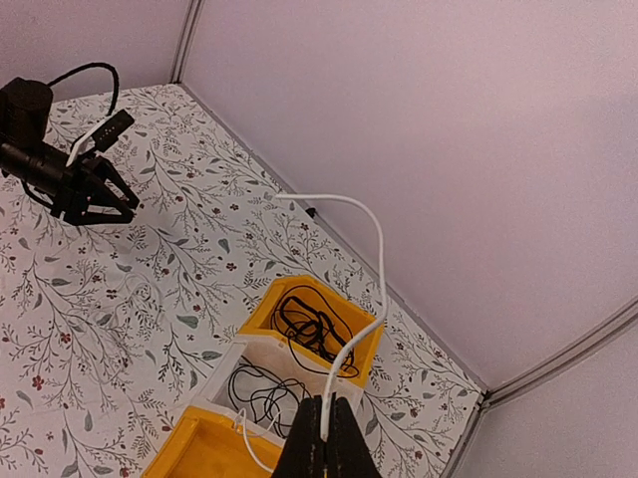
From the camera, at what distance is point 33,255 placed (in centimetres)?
38.6

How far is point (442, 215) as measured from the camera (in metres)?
0.575

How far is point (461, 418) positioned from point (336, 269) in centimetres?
37.2

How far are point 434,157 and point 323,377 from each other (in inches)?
15.46

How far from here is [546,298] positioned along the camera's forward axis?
49.3 centimetres

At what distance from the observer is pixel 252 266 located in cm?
56.7

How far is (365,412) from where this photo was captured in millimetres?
467

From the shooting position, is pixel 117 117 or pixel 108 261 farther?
pixel 108 261

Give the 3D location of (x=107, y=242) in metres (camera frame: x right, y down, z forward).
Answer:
(-0.338, 0.009, 0.467)

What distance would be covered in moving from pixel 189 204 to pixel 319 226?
282 mm

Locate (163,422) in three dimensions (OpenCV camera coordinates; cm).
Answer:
(-19.2, 22.8, 34.3)

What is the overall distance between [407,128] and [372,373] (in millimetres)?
419

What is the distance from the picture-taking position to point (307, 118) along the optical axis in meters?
0.681

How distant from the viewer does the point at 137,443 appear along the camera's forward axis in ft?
1.018

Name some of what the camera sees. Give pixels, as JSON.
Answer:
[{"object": "thin white cable", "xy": [382, 269]}]

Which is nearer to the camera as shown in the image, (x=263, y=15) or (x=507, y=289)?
(x=507, y=289)

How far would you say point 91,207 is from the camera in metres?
0.467

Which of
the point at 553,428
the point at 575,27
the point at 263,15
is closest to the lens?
the point at 575,27
